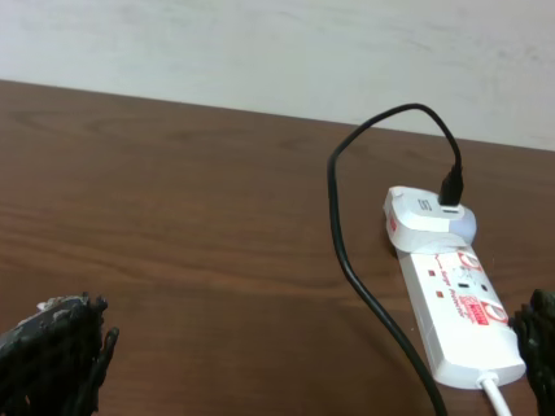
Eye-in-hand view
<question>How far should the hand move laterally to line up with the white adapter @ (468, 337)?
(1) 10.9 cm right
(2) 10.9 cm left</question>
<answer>1</answer>
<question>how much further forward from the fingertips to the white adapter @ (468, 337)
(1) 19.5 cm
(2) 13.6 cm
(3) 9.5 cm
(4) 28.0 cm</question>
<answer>2</answer>
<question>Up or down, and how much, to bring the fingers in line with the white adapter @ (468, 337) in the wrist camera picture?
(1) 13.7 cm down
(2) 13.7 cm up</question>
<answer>1</answer>
